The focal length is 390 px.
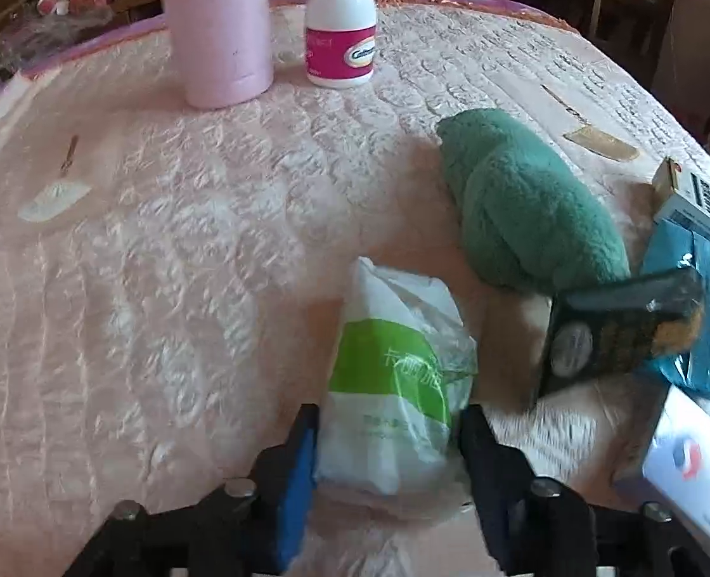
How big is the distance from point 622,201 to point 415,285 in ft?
0.545

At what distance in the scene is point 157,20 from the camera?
0.397 m

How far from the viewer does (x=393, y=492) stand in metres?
0.095

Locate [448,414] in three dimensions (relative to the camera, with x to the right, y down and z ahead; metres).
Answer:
(0.027, 0.037, 0.107)

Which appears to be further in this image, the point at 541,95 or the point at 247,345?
the point at 541,95

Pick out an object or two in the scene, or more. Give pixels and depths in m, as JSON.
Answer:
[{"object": "green towel", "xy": [522, 205], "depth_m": 0.121}]

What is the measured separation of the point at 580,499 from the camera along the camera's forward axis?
2.50 inches

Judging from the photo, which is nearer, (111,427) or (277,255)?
(111,427)

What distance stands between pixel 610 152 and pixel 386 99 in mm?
166

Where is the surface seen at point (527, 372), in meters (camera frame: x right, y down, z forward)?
(0.065, 0.031, 0.135)

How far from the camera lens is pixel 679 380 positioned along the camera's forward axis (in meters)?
0.110

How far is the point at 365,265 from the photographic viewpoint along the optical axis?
0.138m

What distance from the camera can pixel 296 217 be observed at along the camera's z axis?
17.6cm

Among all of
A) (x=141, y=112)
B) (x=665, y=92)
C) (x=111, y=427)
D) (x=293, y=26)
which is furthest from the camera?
(x=665, y=92)

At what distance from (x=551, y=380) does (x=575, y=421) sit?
0.030m

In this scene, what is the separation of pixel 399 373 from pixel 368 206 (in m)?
0.096

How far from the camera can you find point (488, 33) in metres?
0.345

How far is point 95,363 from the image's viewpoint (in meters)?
0.135
